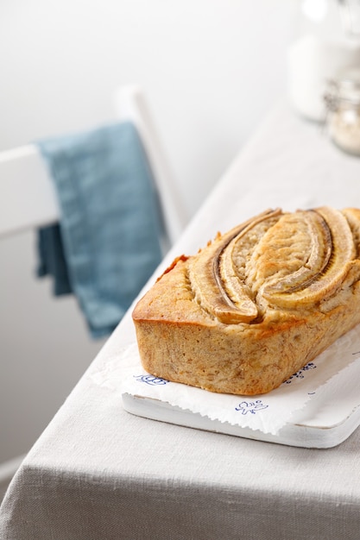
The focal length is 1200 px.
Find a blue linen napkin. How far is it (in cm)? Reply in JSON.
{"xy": [101, 222], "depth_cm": 156.4}
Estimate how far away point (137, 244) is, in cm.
157.1
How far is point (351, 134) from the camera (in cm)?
139.3
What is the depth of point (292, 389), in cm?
102.5
